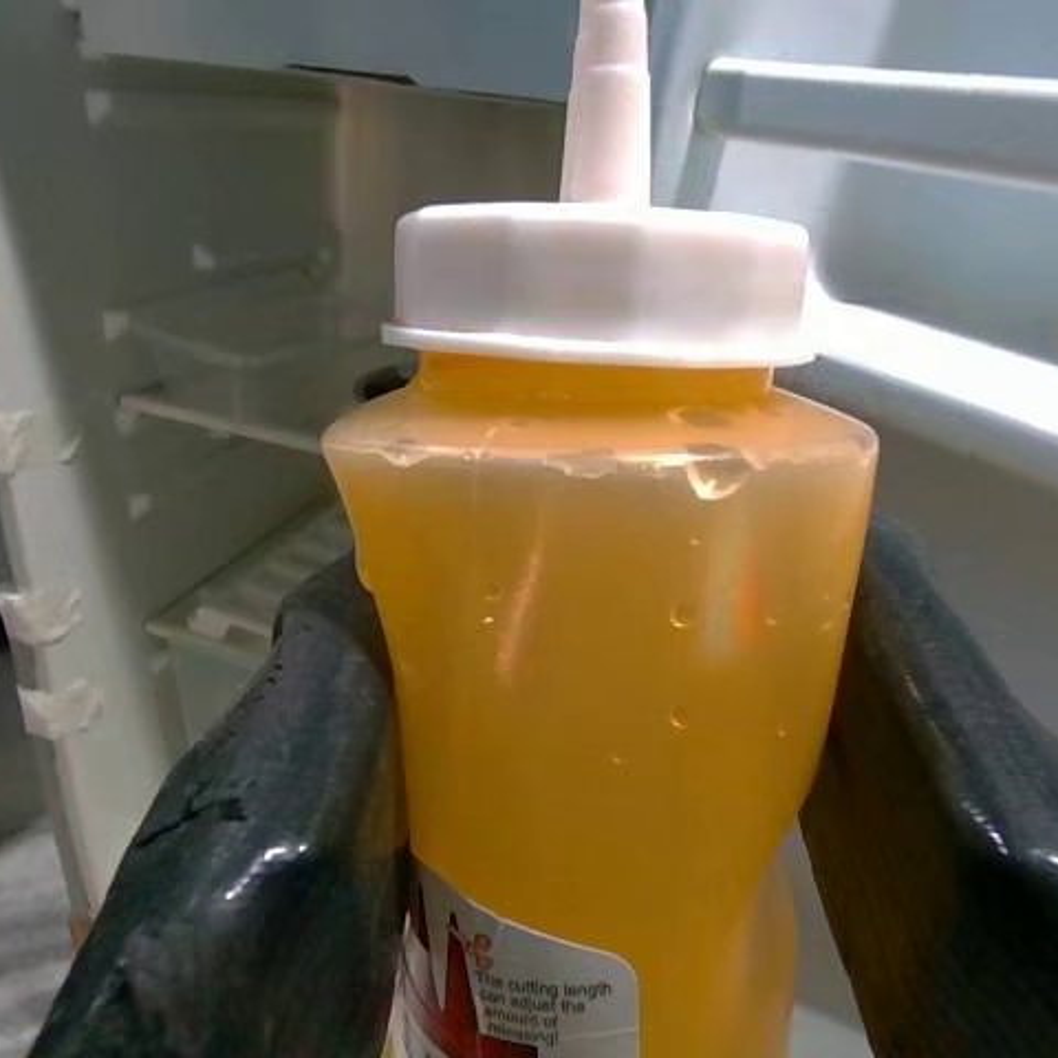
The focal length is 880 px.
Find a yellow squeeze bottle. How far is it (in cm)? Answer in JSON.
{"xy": [613, 527], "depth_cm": 5.9}
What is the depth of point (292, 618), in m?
0.072
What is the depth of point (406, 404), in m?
0.071
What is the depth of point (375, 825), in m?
0.062
